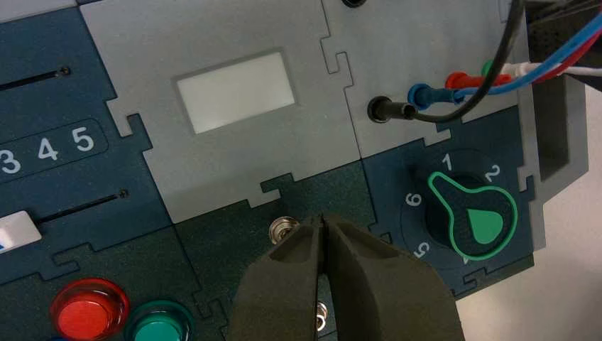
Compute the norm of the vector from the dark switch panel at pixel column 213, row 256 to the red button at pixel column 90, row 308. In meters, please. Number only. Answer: 0.058
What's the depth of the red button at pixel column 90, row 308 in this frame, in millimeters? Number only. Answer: 139
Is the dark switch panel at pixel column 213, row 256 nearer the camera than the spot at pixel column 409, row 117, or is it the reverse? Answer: spot at pixel column 409, row 117
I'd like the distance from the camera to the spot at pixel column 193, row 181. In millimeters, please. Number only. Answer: 146
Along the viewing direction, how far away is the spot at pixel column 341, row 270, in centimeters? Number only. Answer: 9.9
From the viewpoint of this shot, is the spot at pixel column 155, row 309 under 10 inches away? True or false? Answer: True
